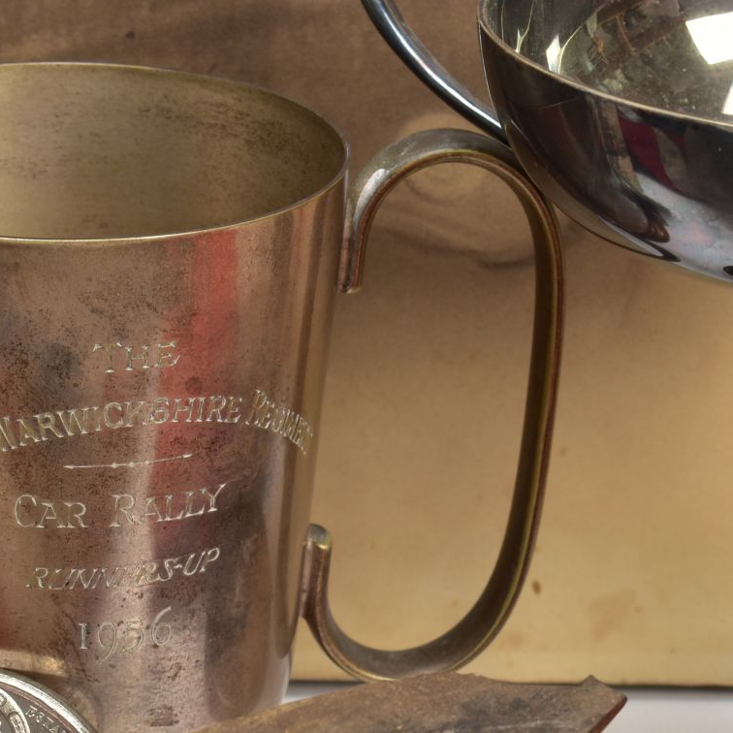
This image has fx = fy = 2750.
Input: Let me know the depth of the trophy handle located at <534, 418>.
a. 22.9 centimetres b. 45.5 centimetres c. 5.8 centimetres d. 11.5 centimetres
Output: b. 45.5 centimetres
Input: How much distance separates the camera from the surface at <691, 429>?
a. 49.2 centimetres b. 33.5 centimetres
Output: a. 49.2 centimetres
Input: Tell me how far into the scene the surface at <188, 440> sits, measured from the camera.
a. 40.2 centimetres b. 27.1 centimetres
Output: a. 40.2 centimetres
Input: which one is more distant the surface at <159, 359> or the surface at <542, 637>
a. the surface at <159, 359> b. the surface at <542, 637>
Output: b. the surface at <542, 637>
